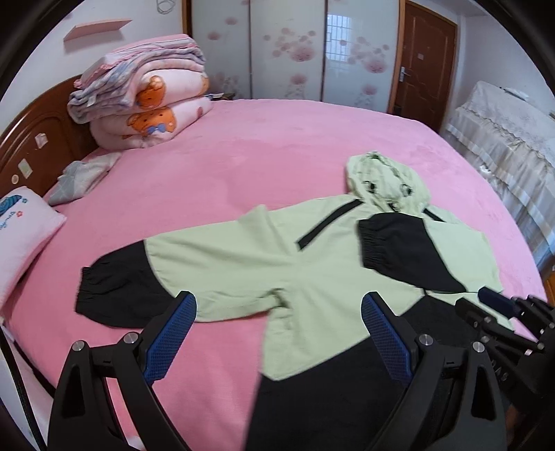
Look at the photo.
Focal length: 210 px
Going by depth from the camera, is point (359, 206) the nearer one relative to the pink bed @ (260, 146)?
Yes.
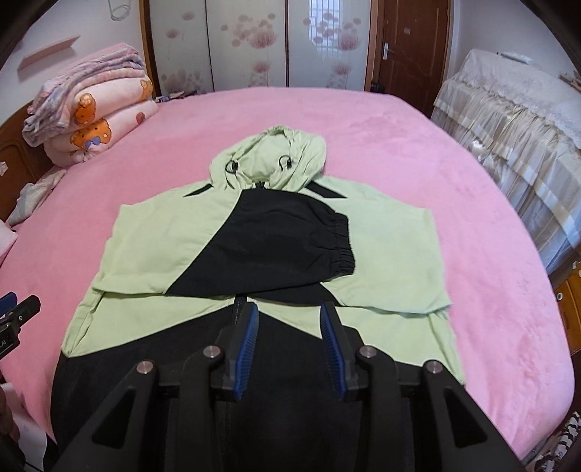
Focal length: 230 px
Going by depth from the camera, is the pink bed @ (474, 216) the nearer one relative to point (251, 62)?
Yes.
